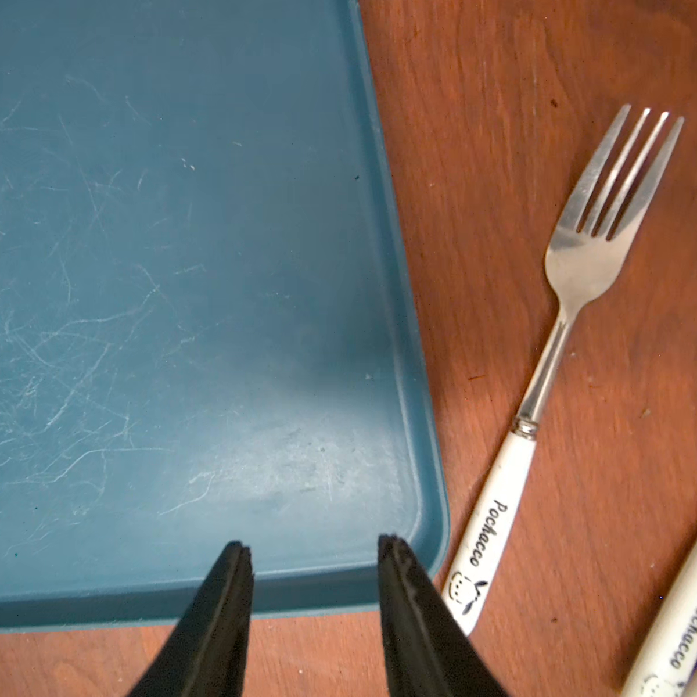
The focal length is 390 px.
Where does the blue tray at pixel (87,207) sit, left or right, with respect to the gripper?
left
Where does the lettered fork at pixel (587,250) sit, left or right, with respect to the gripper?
right
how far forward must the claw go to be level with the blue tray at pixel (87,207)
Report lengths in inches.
3.8
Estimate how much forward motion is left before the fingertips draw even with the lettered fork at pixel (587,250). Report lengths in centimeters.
6.6
